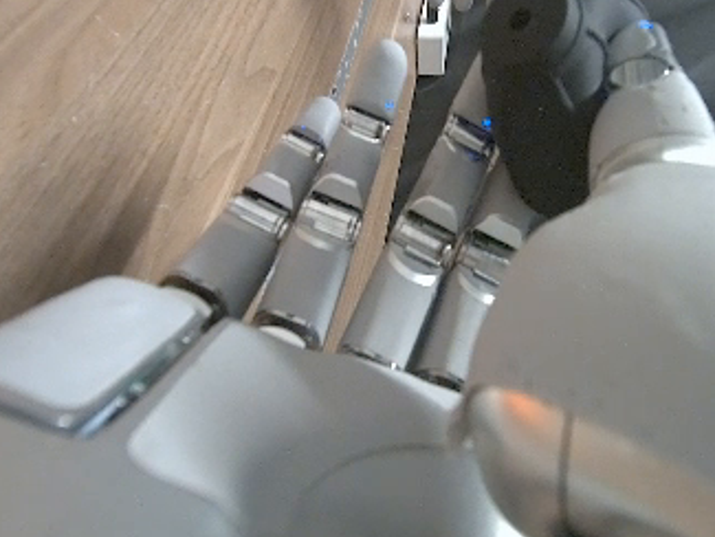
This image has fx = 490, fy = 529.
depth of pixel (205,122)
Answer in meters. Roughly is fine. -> About 0.23 m
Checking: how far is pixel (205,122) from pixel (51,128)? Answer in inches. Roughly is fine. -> About 3 in
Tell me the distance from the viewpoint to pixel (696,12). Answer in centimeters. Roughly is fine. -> About 81 cm
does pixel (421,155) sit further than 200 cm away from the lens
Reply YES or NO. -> NO
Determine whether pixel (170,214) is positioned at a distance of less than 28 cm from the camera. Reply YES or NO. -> YES
